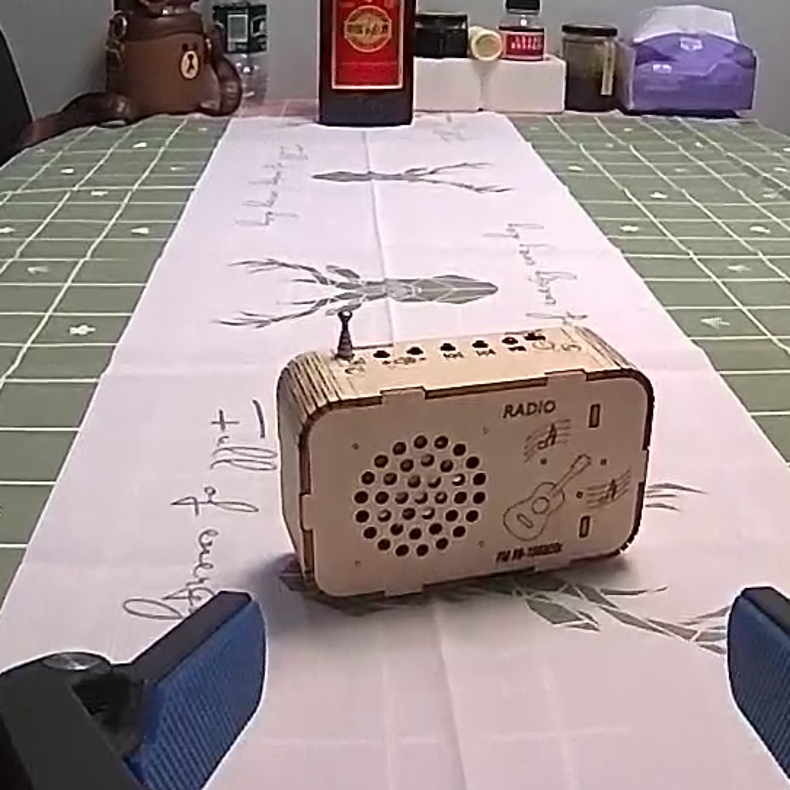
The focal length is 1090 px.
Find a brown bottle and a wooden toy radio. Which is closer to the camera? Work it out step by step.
Brown bottle: at (364, 12), depth ≈ 104.3 cm
Wooden toy radio: at (454, 466), depth ≈ 33.1 cm
Comparison: 33.1 < 104.3
Closer to the camera: wooden toy radio
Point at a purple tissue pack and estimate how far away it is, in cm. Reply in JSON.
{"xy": [691, 56], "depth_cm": 119.7}
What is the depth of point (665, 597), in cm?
34.8
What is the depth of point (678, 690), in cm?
30.4
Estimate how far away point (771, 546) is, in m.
0.380
